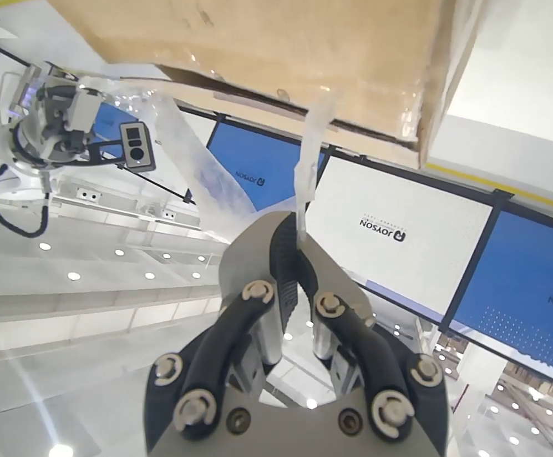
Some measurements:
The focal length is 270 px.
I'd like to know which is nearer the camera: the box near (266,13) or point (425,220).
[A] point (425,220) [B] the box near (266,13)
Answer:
B
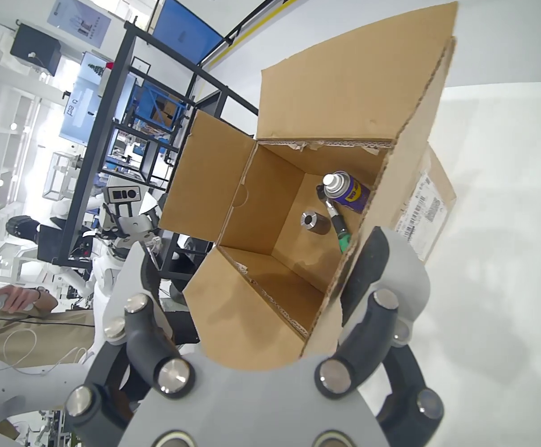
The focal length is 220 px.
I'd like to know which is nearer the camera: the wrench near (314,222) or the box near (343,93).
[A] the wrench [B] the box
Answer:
B
